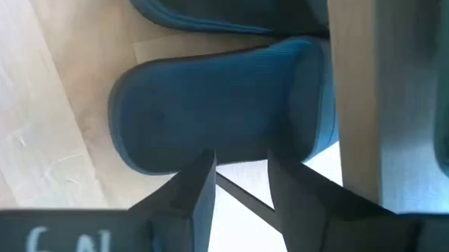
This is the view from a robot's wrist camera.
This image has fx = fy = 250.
The distance from the camera to the green slide at (219, 118) comes out to 17.7 cm.
In camera coordinates, the spot at pixel (195, 113) has a depth of 16.8 cm.
The spot at pixel (268, 85) has a depth from the camera of 19.1 cm.
The estimated distance from the spot at pixel (5, 94) to the green slide at (219, 118) is 12.8 cm.
The camera sees the spot at pixel (3, 251) at a depth of 3.6 cm.
In camera coordinates, the spot at pixel (185, 152) has a depth of 17.1 cm.
Taking depth into account, the spot at pixel (185, 152) and the spot at pixel (213, 126) are 2.6 cm apart.
The depth of the spot at pixel (167, 18) is 15.0 cm.
